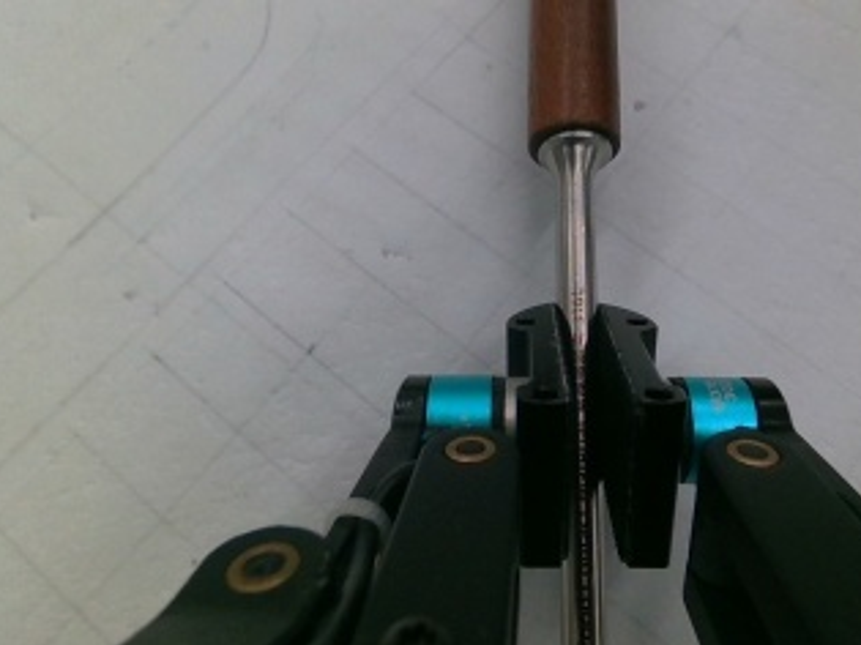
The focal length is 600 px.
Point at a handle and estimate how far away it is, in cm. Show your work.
Position in the image: (572, 91)
Edge pixels: (531, 80), (616, 80)
Apparent size = 616 − 531 = 85 px
Physical size ≈ 1.4 cm
Distance from the camera = focal length × physical size ÷ apparent size = 600 × 1.4 ÷ 85 = 9.9 cm
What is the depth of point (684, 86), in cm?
13.6
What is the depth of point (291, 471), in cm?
11.0
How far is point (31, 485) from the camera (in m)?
0.109
